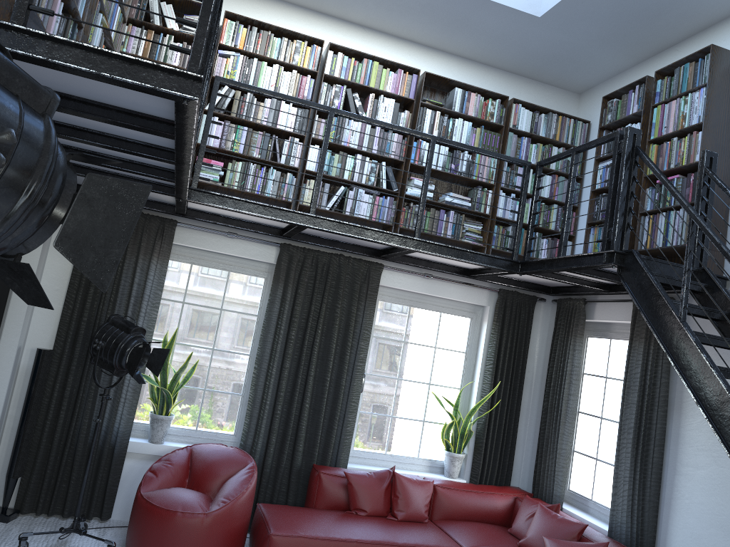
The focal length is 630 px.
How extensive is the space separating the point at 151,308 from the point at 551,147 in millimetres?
3882

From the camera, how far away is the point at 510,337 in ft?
19.4

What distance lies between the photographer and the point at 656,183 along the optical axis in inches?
191

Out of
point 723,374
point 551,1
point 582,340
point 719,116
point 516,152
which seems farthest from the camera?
point 516,152

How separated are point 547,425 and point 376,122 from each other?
3.08 metres

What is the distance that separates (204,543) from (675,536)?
3131mm

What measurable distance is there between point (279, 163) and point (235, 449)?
2.30 m

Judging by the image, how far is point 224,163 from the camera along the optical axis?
5.37m

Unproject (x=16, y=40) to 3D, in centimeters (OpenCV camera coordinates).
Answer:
(-116, -69, 209)

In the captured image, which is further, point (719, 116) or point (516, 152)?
point (516, 152)

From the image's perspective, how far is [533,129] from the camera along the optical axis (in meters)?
6.00

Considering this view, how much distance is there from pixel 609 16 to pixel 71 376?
5.02m

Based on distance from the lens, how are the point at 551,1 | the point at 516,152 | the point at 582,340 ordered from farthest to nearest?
1. the point at 516,152
2. the point at 582,340
3. the point at 551,1

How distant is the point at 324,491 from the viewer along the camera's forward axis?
4990 millimetres

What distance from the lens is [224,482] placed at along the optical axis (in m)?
4.63

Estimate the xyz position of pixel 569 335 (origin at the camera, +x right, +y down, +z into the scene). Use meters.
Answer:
(1.83, 0.78, 5.65)

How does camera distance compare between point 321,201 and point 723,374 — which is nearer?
point 723,374

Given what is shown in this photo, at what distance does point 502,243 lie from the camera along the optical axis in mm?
5771

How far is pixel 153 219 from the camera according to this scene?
16.7ft

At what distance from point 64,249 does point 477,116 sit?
5.15 meters

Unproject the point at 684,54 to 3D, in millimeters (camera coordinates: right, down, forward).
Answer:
(2585, -1567, 5106)

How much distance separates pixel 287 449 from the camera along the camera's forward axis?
5.21 metres

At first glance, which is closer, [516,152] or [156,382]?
[156,382]
